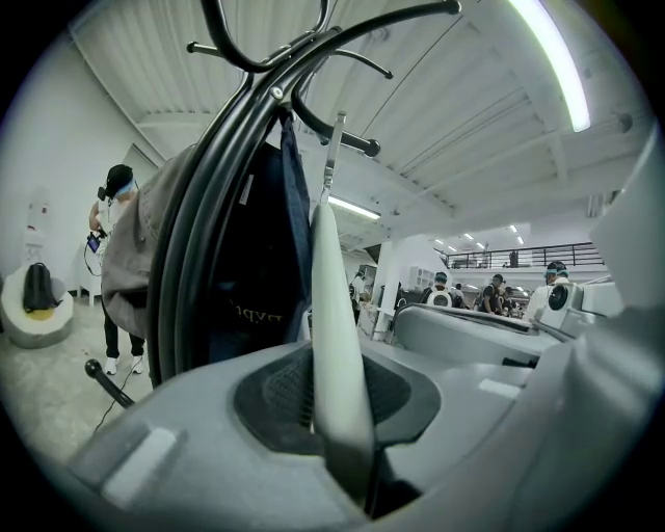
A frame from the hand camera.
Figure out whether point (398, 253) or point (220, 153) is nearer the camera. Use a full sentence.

In this photo, of point (220, 153) and point (398, 253), the one closer to the camera is point (220, 153).

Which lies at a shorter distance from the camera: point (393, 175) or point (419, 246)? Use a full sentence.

Looking at point (393, 175) and point (419, 246), what sits nearer the lens is point (393, 175).

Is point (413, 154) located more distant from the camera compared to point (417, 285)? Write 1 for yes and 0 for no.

0

